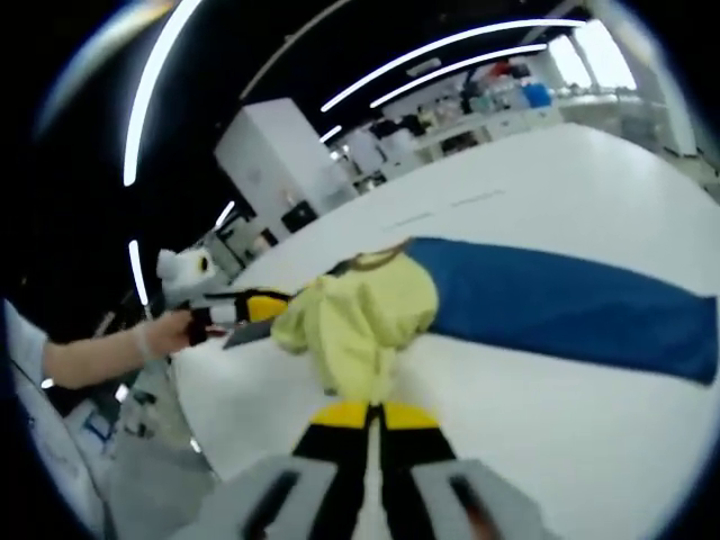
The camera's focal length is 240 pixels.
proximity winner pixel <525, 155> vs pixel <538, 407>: pixel <538, 407>
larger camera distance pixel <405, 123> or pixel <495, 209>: pixel <405, 123>
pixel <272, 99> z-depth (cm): 232.4
